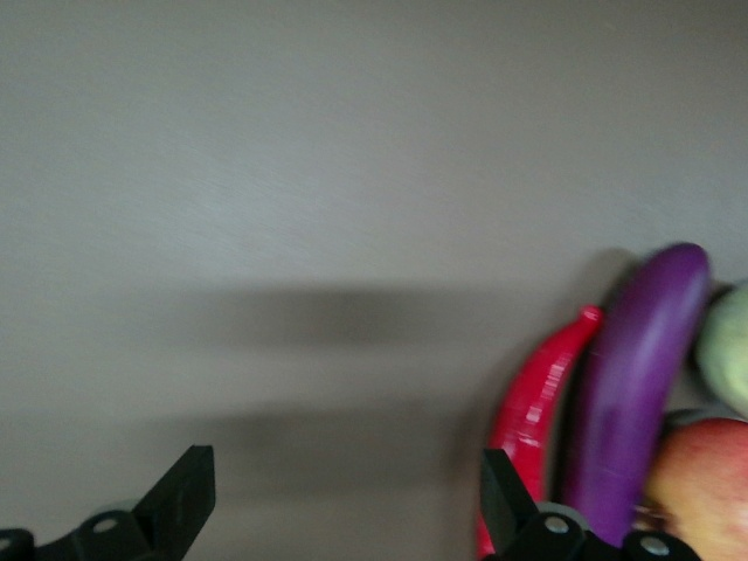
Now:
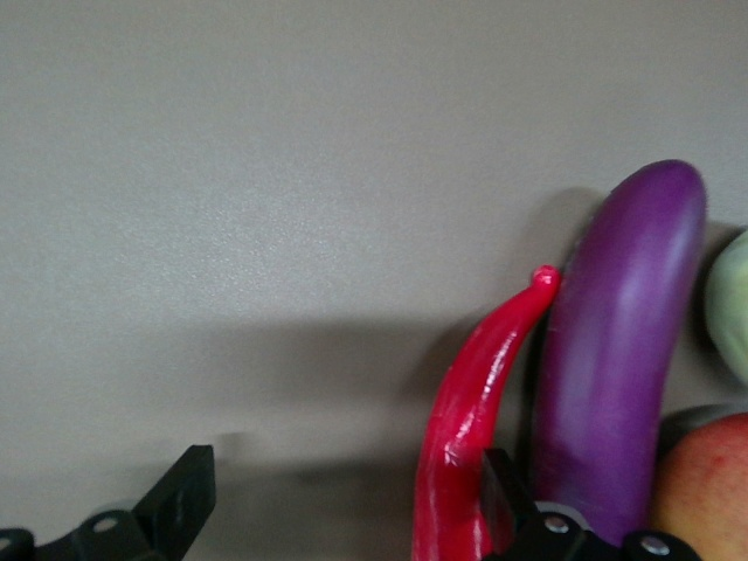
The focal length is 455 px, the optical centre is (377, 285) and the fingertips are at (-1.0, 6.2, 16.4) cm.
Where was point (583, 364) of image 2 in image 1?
[614, 381]
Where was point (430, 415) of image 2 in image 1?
[505, 405]
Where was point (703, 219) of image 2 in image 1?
[705, 287]
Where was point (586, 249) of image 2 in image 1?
[623, 300]
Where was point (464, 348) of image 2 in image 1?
[529, 361]
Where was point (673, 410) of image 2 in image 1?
[668, 411]
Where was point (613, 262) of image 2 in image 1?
[641, 313]
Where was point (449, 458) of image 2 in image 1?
[519, 438]
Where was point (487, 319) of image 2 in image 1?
[547, 341]
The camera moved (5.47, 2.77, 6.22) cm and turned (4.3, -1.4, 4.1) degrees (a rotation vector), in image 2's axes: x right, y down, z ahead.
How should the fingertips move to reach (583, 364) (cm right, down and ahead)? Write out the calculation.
In image 1: (614, 381)
Lens distortion: small
With the camera's turn undone = (614, 381) rotated by (-4.3, 1.4, -4.1) degrees = (640, 401)
Parallax in x = 640 - 583 = 57 px
Pixels from centre = 640 - 377 = 263 px
Depth = (focal length * move right - pixels from centre * move ahead) / parallax = (455 * 5.47 - 263 * 6.22) / 57 = (2488.85 - 1635.86) / 57 = 852.99 / 57 = 15.0 cm
Right of the camera = (x - centre x) * depth / focal length = (583 - 377) * 15.0 / 455 = 6.8 cm
Down from the camera = (y - centre y) * depth / focal length = (364 - 285) * 15.0 / 455 = 2.6 cm
Offset = (right, down, depth) - fingertips = (6.8, 2.6, 15.0) - (-1.0, 6.2, 16.4) = (7.8, -3.6, -1.4) cm
Between the fingers? no
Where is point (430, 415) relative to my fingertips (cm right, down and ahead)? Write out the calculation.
In image 1: (505, 405)
Lens distortion: small
With the camera's turn undone = (505, 405) rotated by (-4.3, 1.4, -4.1) degrees = (530, 433)
Parallax in x = 530 - 430 = 100 px
Pixels from centre = 530 - 377 = 153 px
Depth = (focal length * move right - pixels from centre * move ahead) / parallax = (455 * 5.47 - 153 * 6.22) / 100 = (2488.85 - 951.66) / 100 = 1537.19 / 100 = 15.4 cm
Right of the camera = (x - centre x) * depth / focal length = (430 - 377) * 15.4 / 455 = 1.8 cm
Down from the camera = (y - centre y) * depth / focal length = (415 - 285) * 15.4 / 455 = 4.4 cm
Offset = (right, down, depth) - fingertips = (1.8, 4.4, 15.4) - (-1.0, 6.2, 16.4) = (2.8, -1.8, -1.0) cm
Between the fingers? no
